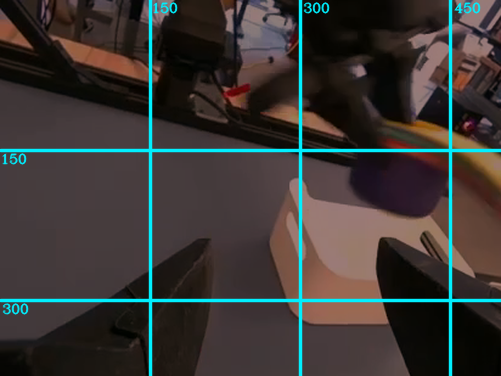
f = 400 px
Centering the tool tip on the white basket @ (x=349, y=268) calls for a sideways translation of 61mm to the right.
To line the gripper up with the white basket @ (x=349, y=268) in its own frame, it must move 129mm down.
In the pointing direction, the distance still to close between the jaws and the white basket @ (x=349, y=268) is 208mm.
